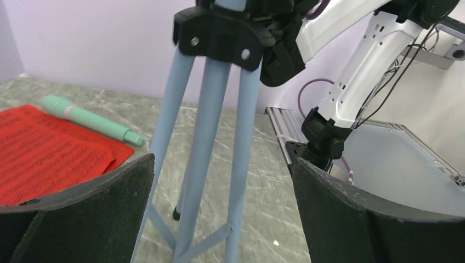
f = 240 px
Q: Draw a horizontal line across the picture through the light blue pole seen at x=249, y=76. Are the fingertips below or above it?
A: Below.
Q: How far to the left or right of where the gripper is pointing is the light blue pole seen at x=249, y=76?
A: 1.7 centimetres right.
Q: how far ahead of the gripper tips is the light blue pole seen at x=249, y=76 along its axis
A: Around 4.3 centimetres.
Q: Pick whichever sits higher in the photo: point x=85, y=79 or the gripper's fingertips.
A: Point x=85, y=79.
